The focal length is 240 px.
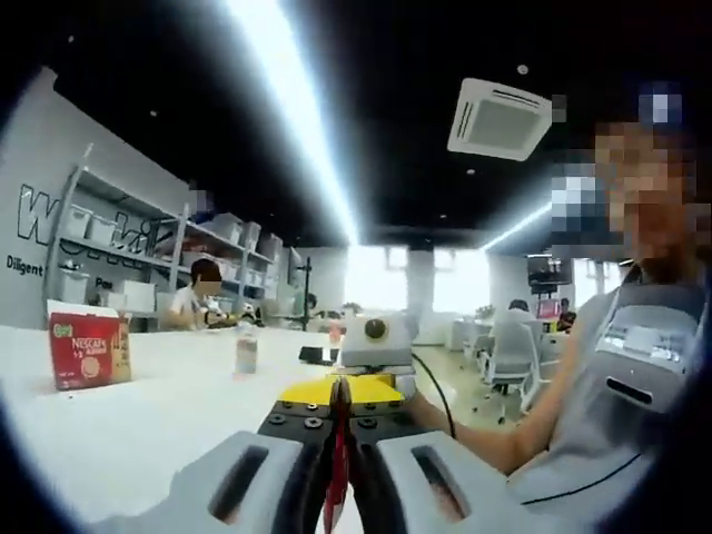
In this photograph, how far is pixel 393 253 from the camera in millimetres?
5223

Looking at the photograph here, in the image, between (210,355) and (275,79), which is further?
(275,79)

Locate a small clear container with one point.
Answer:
(247, 350)

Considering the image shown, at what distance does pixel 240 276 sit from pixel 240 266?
16.6 centimetres

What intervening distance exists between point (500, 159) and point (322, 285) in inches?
170.02

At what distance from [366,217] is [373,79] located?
9.582 feet

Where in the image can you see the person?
(629,367)

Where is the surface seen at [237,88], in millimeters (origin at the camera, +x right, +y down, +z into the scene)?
(-980, -1605, 1432)

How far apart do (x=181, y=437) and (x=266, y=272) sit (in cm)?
467.8

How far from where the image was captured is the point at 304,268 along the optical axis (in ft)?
7.887

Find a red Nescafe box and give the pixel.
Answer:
(89, 348)

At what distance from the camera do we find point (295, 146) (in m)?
2.394

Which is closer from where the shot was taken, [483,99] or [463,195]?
[483,99]

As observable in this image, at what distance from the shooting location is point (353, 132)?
2.145 metres

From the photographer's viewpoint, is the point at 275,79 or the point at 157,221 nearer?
the point at 275,79

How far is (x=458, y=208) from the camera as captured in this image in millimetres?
3590

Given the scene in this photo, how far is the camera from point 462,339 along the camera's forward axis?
13.851ft

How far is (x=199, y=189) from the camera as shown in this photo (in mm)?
3079

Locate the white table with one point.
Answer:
(156,423)

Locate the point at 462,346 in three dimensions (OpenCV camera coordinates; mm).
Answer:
(2320, 1554, 4227)

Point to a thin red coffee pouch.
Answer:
(337,473)

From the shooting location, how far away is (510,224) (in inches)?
150.22
